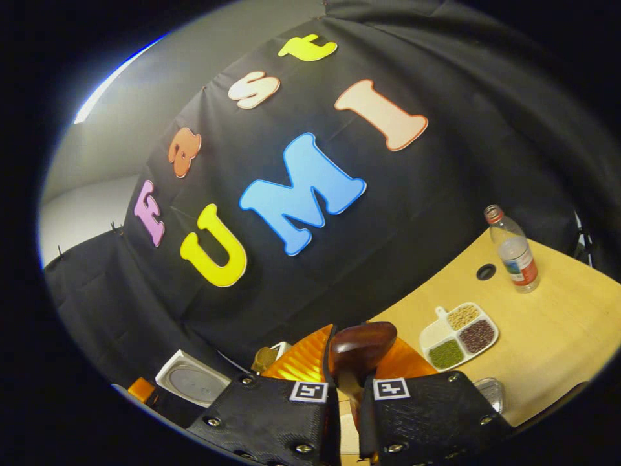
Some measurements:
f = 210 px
**Question:** How much more remote from the camera is the point at (419, 250) than the wooden spoon at (361, 343)? Report lengths in cm. No need to be exact. Return JSON.
**Answer:** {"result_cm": 49}

**Question:** Which is farther from the spot the photo was taken from, the point at (517, 204) or the point at (311, 344)? Return JSON.
**Answer:** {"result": "point at (517, 204)"}

**Question:** Judging from the image, how far is the point at (330, 265) from the wooden spoon at (361, 343)? Report lengths in cm. No need to be exact. Return JSON.
**Answer:** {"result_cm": 59}

**Question:** What depth does the camera see the point at (335, 158) at? Report lengths in cm. No need to be exact. Return JSON.
**Answer:** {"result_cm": 60}

